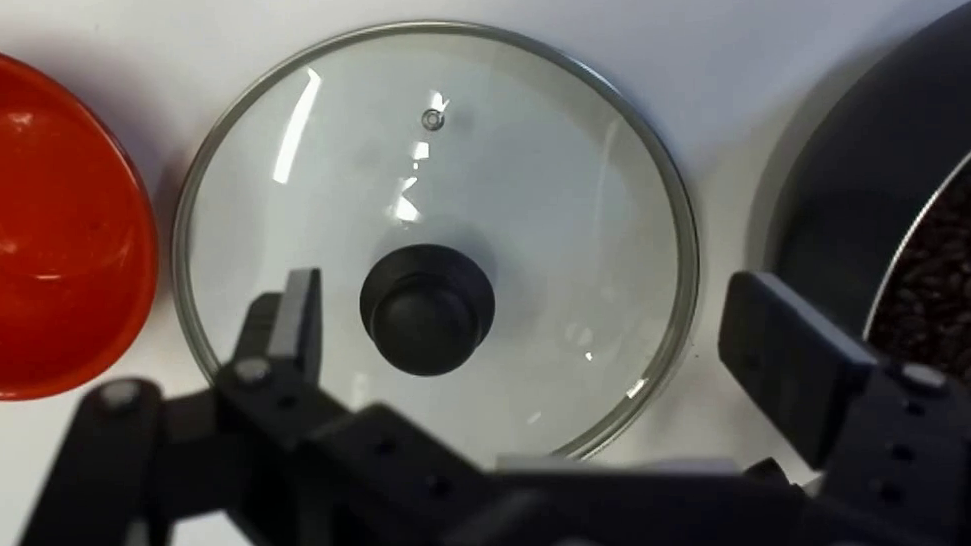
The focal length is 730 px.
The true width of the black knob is 0.06 metres.
